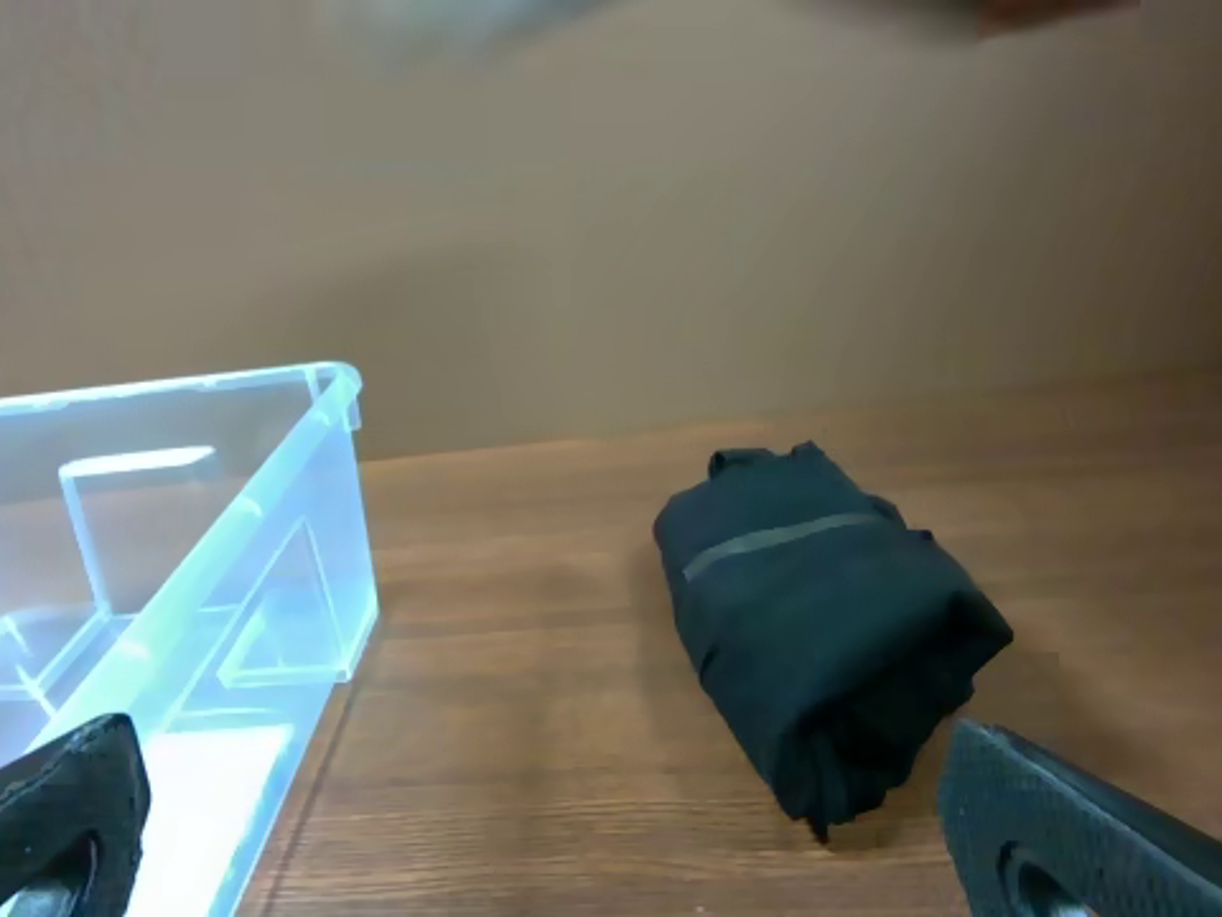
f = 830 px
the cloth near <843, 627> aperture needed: 10.3 centimetres
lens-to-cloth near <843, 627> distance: 28.4 centimetres
